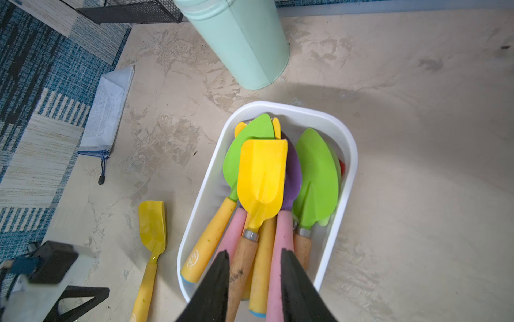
Q: Going 20 centimeters along the direction the fingers point: short of the garden trowels at (262,178) still? (Y/N)
A: N.
Q: Compute the distance between the fingertips and the storage box at (353,156). Measure in centimeters.
A: Straight-line range from the fingertips to the storage box at (353,156): 13.5 centimeters.
Q: How far to the side of the end effector does the garden trowels at (262,178) lie, in centimeters?
A: The lateral move that lines the hand up with the garden trowels at (262,178) is 0.9 centimeters right.
